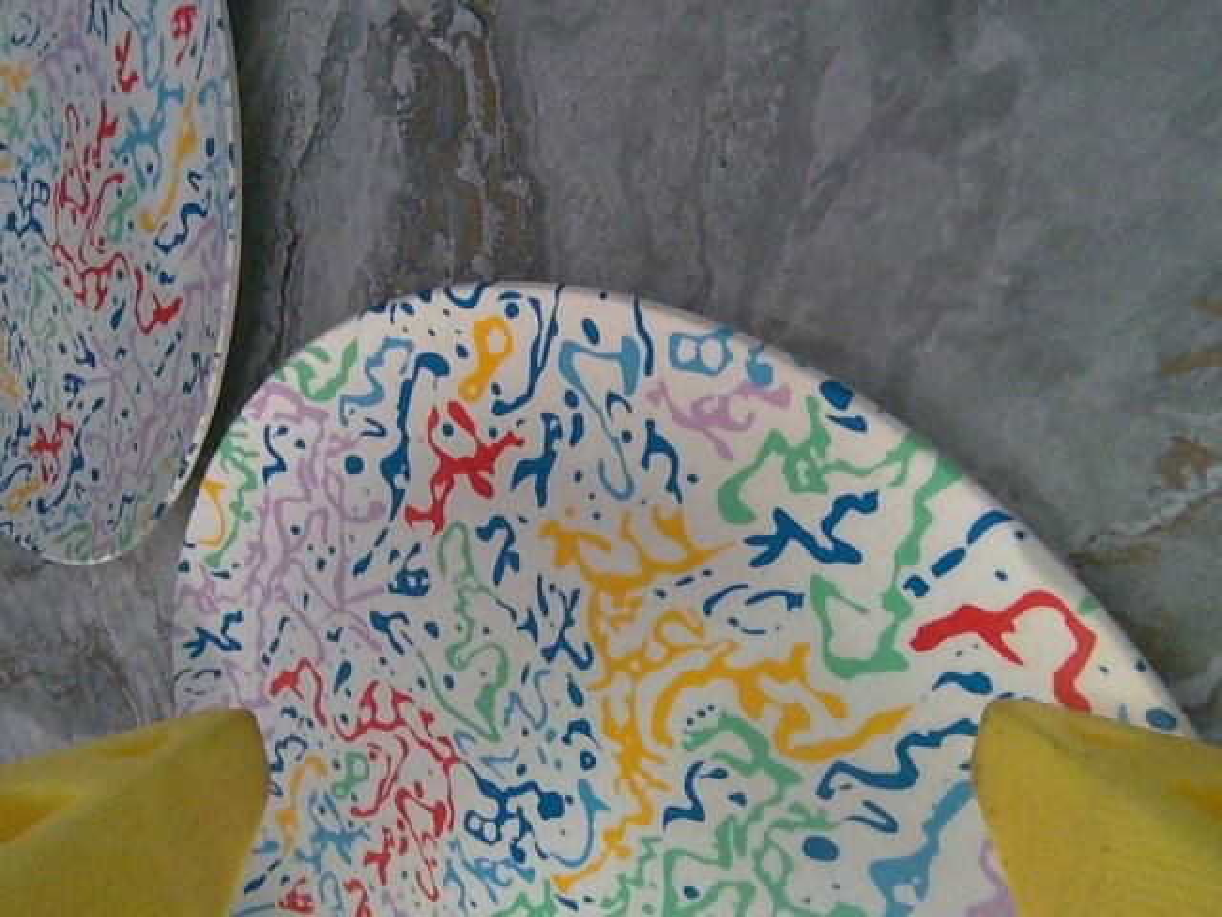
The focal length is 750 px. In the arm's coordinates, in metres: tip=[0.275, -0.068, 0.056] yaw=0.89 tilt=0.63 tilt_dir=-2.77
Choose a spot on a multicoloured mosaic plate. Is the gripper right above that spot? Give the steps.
Multicoloured mosaic plate: pixel (600, 616)
Going straight down, the gripper lands at: (744, 637)
Error right in the image ~ -0.029 m
Error up in the image ~ -0.001 m
Image right, in the arm's axes = (cos(yaw), sin(yaw)) = (cos(0.89), sin(0.89)) = (0.629, 0.777)
Image up, in the arm's axes = (-sin(yaw), cos(yaw)) = (-0.777, 0.629)
Move = error right * image right + error up * image up = -0.029 * (0.629, 0.777) + (-0.001) * (-0.777, 0.629) = (-0.017, -0.023) m
Target = tip + move = (0.275, -0.068) + (-0.017, -0.023) = (0.258, -0.091) m
Length of the move = sqrt((-0.017)**2 + (-0.023)**2) = 0.029 m
Lined up (within 0.02 m)? 0.029 >= 0.02, so no
